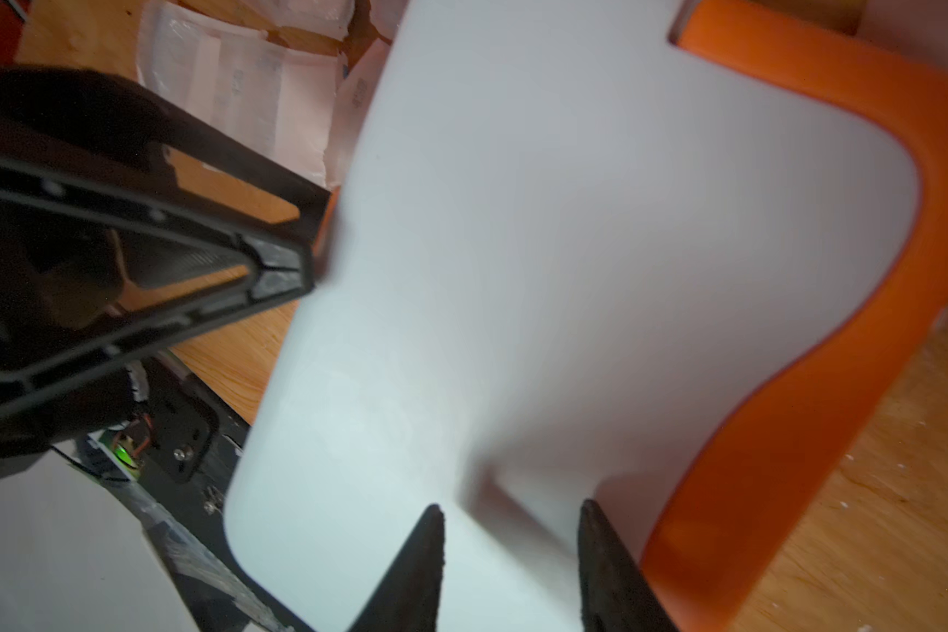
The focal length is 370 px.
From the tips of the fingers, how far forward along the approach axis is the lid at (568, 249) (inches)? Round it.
1
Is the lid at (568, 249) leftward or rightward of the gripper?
right
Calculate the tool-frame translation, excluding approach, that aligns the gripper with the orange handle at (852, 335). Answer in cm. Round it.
right by 7, then up by 5
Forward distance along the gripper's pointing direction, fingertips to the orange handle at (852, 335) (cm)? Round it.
1
